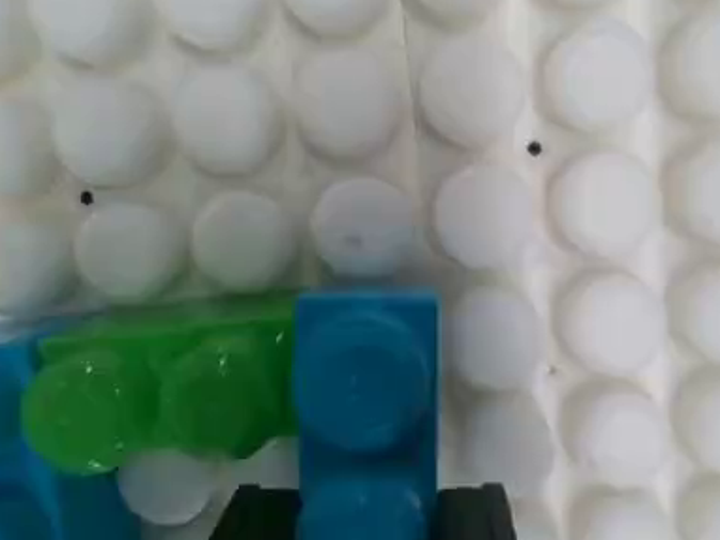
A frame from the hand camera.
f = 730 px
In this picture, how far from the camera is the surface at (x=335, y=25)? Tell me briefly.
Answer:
Measured from the camera, the surface at (x=335, y=25) is 18.4 centimetres away.
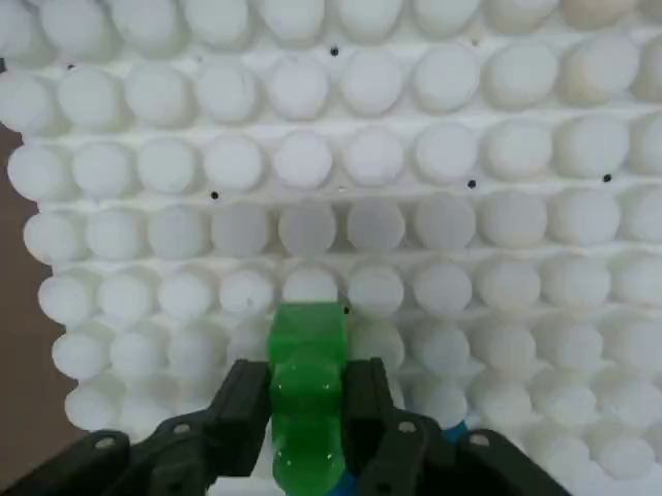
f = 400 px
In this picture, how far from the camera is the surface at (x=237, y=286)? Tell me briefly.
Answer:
Measured from the camera, the surface at (x=237, y=286) is 19.2 centimetres away.
